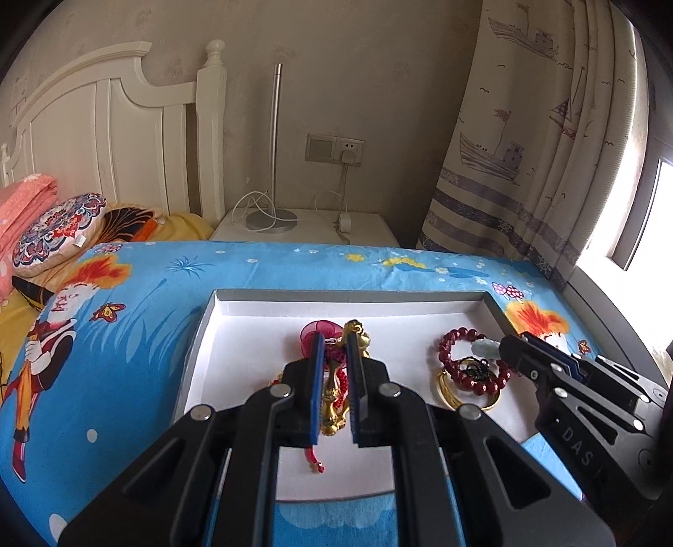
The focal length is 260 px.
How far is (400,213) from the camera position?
0.884m

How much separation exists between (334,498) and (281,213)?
0.738 m

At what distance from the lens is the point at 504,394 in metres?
0.185

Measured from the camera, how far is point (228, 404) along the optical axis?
6.38 inches

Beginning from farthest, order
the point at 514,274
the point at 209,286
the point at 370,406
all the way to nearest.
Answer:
the point at 514,274 > the point at 209,286 > the point at 370,406

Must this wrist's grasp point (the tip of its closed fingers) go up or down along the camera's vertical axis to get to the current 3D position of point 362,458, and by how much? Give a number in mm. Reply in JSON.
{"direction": "down", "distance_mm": 87}

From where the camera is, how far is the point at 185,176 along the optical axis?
0.688 meters

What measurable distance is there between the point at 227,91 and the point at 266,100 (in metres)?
0.130

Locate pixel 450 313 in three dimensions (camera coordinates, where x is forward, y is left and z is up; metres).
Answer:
(0.270, -0.129, -0.041)

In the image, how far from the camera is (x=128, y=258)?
27.1 cm

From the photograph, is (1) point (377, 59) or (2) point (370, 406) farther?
(1) point (377, 59)

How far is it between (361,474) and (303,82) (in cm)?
85.2

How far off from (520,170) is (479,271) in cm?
34.6

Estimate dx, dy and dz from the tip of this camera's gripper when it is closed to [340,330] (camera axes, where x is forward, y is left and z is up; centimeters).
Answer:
(8.3, -0.5, -1.0)

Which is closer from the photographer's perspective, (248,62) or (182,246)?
(182,246)

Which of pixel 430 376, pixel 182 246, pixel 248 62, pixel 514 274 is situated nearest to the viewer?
pixel 430 376

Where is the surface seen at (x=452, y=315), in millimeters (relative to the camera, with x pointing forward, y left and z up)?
(269, -132, -43)

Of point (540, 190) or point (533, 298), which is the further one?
point (540, 190)

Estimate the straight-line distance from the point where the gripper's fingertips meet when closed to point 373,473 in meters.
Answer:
0.099

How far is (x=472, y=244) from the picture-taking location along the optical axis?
0.566 meters

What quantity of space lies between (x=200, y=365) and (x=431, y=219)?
0.617 meters

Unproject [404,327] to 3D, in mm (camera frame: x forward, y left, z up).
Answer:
(247, -68, -50)

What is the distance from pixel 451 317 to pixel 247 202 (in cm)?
71.4

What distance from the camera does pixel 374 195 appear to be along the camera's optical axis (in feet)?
2.752

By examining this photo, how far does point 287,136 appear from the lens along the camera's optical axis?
0.699 meters

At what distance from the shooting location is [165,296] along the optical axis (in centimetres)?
23.4

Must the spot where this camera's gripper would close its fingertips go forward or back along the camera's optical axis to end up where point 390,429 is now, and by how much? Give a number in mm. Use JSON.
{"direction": "back", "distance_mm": 69}
